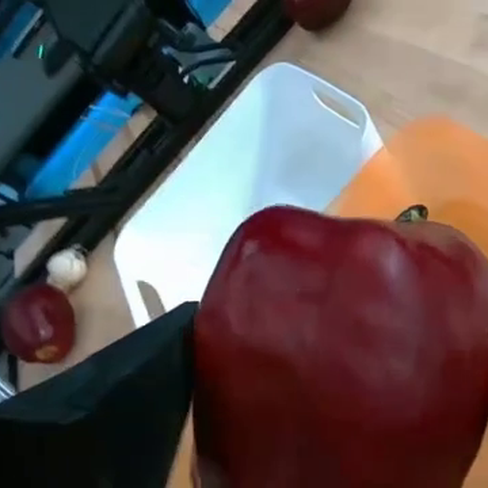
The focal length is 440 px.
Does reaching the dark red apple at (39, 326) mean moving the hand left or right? Left
